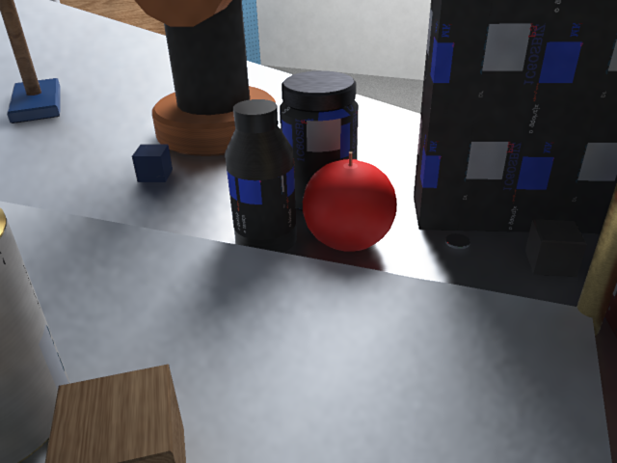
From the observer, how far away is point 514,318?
0.318m

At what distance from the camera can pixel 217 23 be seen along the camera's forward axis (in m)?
0.511

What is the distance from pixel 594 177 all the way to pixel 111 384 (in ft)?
1.147

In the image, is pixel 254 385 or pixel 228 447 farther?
pixel 254 385

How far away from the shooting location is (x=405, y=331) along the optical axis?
31.2cm

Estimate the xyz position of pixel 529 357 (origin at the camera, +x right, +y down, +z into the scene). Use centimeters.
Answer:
(12.0, 6.8, 29.3)

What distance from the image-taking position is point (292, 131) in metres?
0.413

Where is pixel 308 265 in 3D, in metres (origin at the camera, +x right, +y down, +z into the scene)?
(0.000, 0.023, 0.368)

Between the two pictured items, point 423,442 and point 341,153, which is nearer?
point 423,442

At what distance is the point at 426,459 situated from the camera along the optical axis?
243 mm

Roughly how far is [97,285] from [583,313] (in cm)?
30.5

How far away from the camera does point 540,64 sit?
0.351 m

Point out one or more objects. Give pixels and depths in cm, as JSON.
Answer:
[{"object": "block", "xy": [152, 163], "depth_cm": 49.7}, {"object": "jar", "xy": [318, 122], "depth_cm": 40.2}, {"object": "bottle", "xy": [261, 178], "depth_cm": 36.7}]

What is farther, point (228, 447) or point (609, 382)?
point (609, 382)

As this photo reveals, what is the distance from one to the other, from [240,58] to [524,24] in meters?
0.296

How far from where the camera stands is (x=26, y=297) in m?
0.230

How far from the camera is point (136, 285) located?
354 millimetres

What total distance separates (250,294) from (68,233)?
16.4cm
